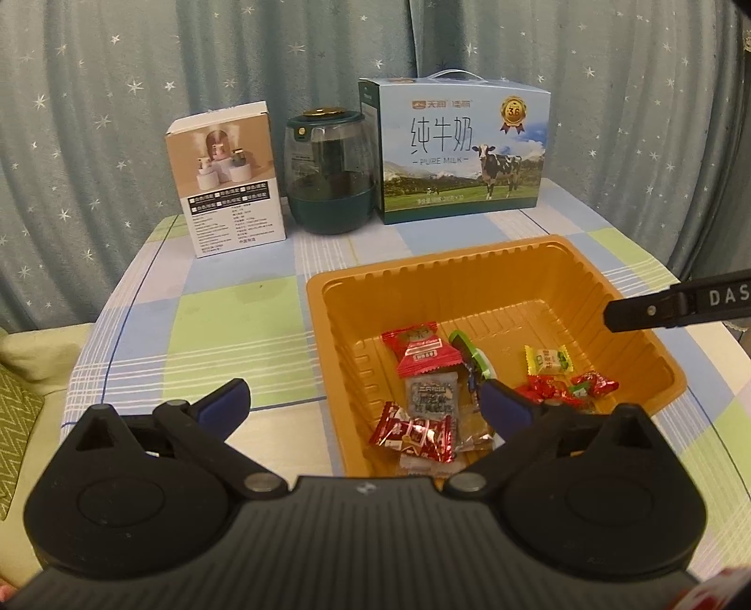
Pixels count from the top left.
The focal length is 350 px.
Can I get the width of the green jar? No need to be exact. 0.11 meters.
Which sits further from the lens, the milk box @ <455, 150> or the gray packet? The milk box.
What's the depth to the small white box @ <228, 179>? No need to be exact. 0.41 meters.
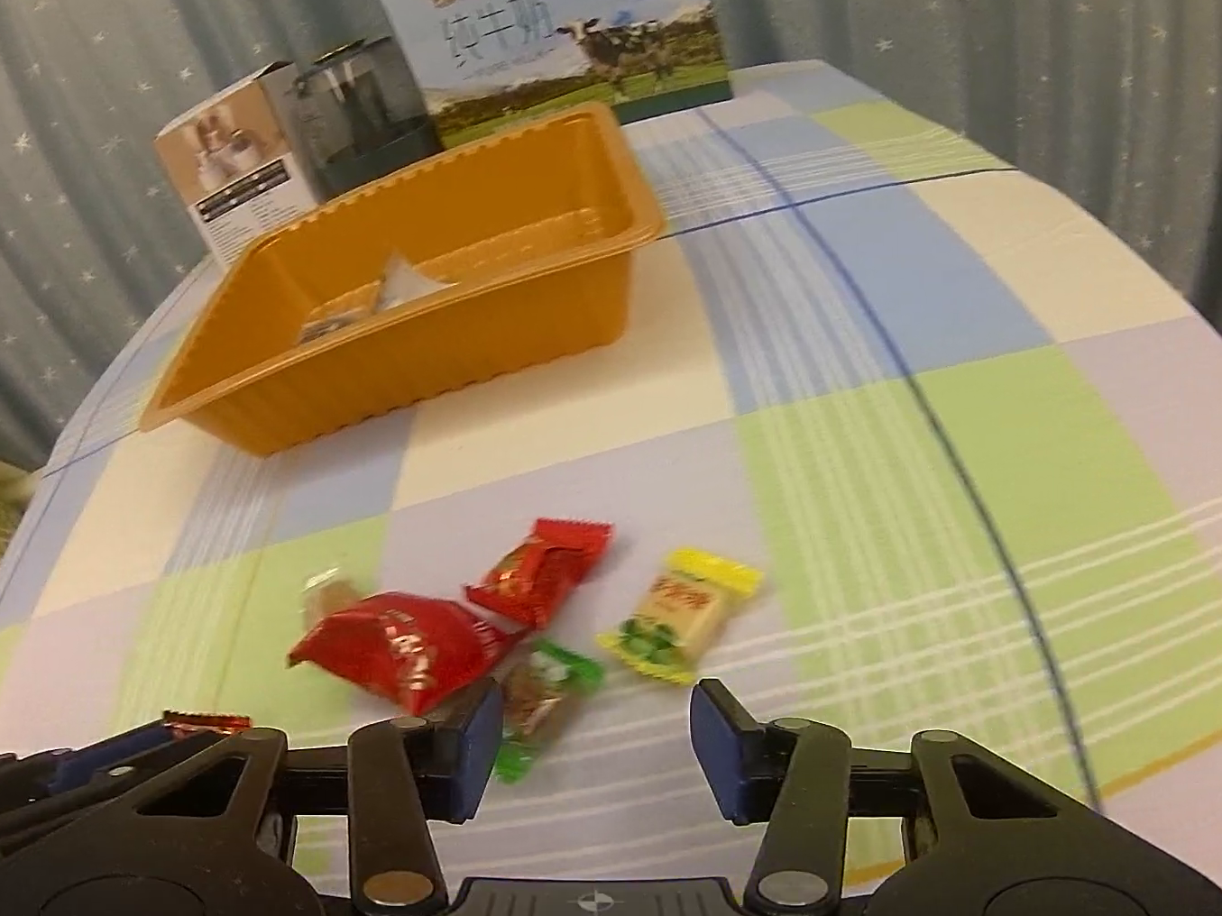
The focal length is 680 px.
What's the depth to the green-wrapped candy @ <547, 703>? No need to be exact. 0.18 meters.
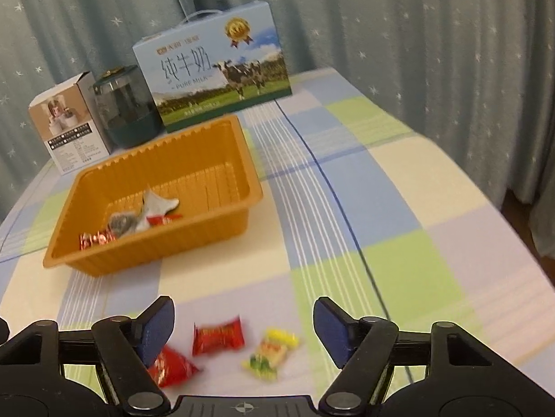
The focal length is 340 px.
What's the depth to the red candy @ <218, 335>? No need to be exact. 0.28 meters.
